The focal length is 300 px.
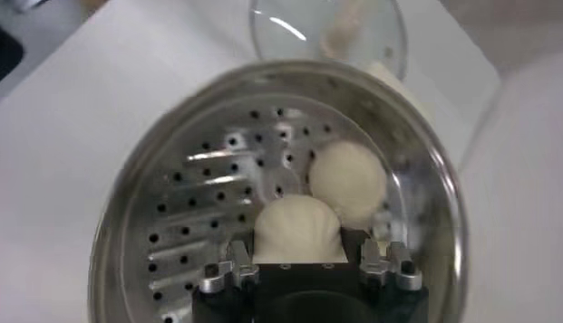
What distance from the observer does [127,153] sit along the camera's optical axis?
379 mm

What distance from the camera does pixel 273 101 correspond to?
0.289m

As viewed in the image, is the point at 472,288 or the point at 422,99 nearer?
the point at 472,288

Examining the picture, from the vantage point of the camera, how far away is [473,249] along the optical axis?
460mm

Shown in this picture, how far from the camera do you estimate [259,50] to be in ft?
1.480

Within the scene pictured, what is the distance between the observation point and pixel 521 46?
64.9 centimetres

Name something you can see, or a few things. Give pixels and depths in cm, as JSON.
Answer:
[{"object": "perforated floor", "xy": [189, 213], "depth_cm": 25.5}]

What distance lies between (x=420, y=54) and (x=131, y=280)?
1.900 feet

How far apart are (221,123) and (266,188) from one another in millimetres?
72

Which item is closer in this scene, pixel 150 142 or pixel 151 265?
pixel 150 142

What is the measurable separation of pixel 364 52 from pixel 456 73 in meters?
0.215

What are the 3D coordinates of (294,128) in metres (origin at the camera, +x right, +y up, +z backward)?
(0.013, 0.032, -0.296)

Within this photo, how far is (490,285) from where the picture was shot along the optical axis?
409 mm

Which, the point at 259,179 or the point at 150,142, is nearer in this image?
the point at 150,142

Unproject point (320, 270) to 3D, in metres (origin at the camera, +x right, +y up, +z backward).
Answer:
(0.021, -0.058, -0.158)

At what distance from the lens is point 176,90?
407mm

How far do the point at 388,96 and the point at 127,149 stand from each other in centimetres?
31.5

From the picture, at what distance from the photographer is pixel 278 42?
46.3cm
